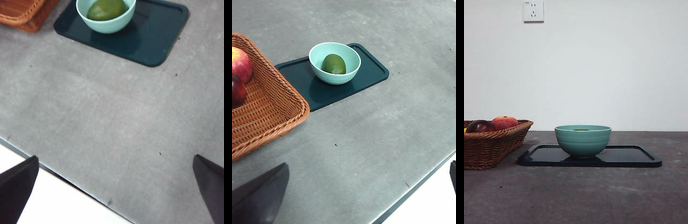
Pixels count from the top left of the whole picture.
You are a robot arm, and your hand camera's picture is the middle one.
[INFO] the red-orange fruit seen at column 232, row 64 lateral displacement (cm; positive means right): -26.3
[INFO] left or right the teal bowl seen at column 351, row 68: left
[INFO] measured depth of the red-orange fruit seen at column 232, row 64 (cm): 41.6
[INFO] EE vertical move in image to aim at the red-orange fruit seen at column 232, row 64: up
